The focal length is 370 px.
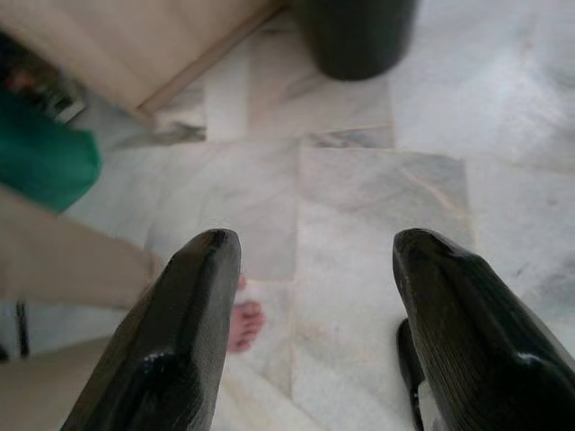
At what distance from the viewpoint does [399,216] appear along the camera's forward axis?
0.716 meters

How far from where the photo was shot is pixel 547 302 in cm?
60.6

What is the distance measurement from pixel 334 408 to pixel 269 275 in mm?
276

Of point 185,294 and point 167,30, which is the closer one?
point 185,294

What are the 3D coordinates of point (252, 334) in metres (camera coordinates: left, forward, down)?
(0.077, 0.731, 0.244)

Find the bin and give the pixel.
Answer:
(354, 36)

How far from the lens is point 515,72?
0.744m

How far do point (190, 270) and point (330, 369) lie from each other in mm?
672

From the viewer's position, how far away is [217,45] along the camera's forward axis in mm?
868

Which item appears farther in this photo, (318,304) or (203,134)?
(203,134)

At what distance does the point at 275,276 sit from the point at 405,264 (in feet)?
2.222

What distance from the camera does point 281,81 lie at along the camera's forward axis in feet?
2.899

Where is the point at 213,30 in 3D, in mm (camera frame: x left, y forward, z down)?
(175, 830, -414)

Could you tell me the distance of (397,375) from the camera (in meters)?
0.639

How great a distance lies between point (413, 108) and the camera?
2.566 ft

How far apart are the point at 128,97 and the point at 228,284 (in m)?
0.883

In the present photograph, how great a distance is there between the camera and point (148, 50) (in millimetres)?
787

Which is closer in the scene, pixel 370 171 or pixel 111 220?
pixel 370 171
